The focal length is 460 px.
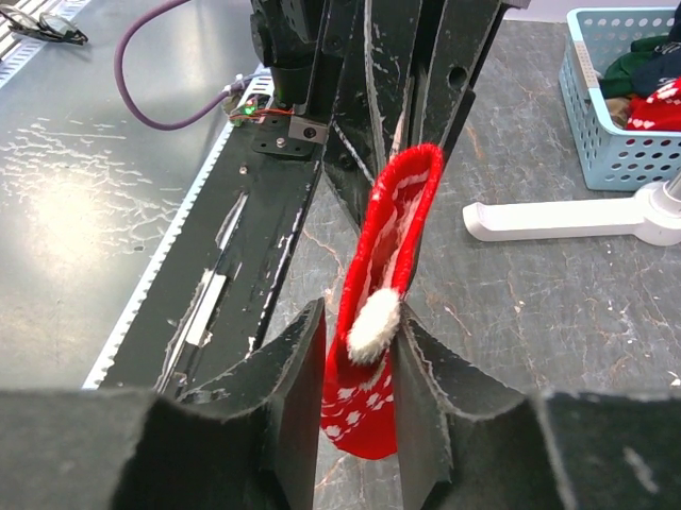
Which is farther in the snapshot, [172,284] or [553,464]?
[172,284]

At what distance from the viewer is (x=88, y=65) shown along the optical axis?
0.654m

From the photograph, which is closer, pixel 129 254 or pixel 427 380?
pixel 427 380

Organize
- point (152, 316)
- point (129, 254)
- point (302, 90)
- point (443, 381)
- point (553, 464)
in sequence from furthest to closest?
point (302, 90)
point (129, 254)
point (152, 316)
point (443, 381)
point (553, 464)

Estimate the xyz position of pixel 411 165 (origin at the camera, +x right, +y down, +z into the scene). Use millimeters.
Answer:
(20, -26, 131)

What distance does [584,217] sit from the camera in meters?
0.414

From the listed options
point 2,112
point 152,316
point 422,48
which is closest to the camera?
point 422,48

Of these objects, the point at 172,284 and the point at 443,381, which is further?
the point at 172,284

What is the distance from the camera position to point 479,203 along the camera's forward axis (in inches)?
16.69

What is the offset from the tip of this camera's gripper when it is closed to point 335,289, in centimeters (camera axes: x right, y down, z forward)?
(-0.9, 1.4, 26.7)

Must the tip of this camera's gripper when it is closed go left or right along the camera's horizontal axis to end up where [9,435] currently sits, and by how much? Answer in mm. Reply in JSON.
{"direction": "left", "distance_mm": 29}

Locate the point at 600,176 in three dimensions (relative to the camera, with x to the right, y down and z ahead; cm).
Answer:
(25.4, -7.6, 43.5)

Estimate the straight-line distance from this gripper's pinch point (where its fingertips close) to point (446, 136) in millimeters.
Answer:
76

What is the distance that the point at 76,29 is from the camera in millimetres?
687

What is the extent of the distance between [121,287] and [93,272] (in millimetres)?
38

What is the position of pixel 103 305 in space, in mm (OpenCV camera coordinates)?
(-215, 46, 427)

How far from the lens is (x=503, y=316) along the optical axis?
0.387 meters

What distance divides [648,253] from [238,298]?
14.86 inches

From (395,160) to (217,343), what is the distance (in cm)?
31.0

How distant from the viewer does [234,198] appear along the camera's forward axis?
1.592 feet

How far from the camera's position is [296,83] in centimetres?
51.4

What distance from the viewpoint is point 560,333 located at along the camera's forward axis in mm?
373

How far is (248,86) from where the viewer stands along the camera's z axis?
23.37 inches

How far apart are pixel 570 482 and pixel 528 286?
402mm

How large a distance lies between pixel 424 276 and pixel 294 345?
326mm

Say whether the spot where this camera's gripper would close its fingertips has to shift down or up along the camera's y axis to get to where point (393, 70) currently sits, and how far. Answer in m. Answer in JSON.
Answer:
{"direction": "up", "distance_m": 0.084}

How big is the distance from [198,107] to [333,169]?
43.3 centimetres
